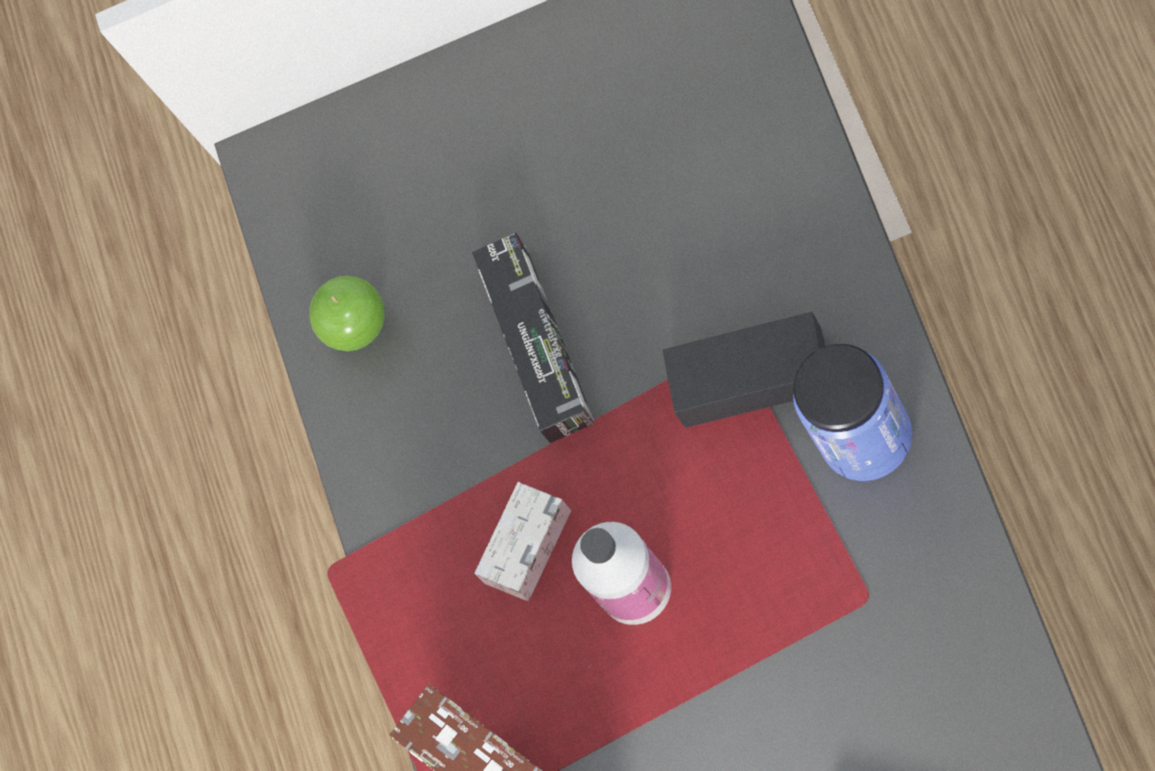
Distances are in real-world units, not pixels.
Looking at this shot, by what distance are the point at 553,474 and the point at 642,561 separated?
198 mm

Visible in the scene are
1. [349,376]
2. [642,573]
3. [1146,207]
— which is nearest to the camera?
[642,573]

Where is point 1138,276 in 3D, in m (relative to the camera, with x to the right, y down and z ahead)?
(0.669, -0.130, 4.203)

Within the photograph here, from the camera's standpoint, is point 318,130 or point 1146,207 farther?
point 1146,207

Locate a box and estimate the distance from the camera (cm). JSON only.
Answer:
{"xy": [740, 369], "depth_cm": 328.1}

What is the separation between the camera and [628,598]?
10.501 ft

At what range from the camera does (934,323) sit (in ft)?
13.940

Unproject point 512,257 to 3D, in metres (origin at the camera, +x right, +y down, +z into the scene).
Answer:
(-0.063, -0.123, 3.388)

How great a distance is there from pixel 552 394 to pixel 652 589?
226mm

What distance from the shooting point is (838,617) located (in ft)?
10.589

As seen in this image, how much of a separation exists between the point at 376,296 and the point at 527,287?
0.150 m

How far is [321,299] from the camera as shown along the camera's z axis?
11.148 feet

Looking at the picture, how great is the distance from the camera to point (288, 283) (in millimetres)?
3486

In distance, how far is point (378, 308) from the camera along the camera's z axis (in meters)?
3.404

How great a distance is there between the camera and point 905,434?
3.234 m

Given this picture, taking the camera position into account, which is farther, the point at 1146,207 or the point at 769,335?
the point at 1146,207

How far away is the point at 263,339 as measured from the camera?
14.667 feet

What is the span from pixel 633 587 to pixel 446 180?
1.694ft
